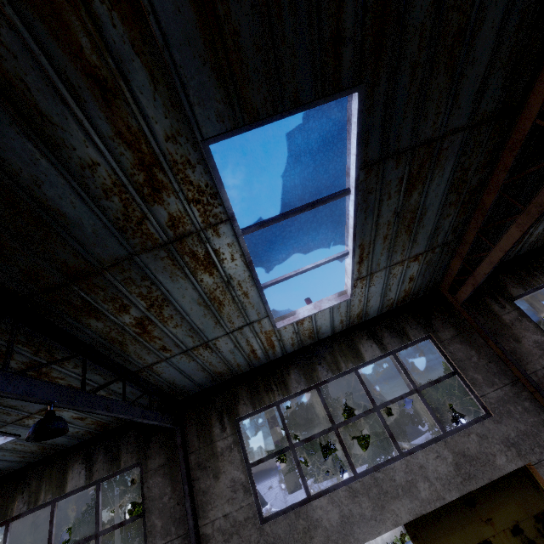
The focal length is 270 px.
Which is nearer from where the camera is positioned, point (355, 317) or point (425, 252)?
point (425, 252)

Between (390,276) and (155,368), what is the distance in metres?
5.73

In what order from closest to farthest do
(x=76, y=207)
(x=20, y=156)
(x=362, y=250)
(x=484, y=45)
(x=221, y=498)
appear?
(x=20, y=156) → (x=76, y=207) → (x=484, y=45) → (x=362, y=250) → (x=221, y=498)

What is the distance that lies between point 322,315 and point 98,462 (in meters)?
6.69

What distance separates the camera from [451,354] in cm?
686

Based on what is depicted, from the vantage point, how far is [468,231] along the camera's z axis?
611 centimetres

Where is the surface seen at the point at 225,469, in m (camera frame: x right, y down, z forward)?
(-1.07, 4.57, 6.29)

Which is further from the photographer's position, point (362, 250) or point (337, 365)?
point (337, 365)

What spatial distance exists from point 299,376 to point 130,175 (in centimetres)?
608

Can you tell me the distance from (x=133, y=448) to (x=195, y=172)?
23.4 ft

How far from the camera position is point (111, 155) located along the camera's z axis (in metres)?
2.84

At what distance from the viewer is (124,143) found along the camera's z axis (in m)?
2.80

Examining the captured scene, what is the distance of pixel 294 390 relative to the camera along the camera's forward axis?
6988mm

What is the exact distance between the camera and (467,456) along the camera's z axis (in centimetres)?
573

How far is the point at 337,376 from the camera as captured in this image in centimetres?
707

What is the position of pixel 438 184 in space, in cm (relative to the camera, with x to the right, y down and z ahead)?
(293, -154, 480)

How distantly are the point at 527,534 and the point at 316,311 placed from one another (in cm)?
567

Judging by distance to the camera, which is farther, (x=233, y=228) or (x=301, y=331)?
(x=301, y=331)

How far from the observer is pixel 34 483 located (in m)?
6.76

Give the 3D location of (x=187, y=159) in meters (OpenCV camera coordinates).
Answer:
(-0.97, -1.29, 3.11)

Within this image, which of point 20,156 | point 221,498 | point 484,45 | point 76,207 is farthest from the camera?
point 221,498

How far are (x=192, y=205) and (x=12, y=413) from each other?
573cm

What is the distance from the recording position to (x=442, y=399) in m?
21.8
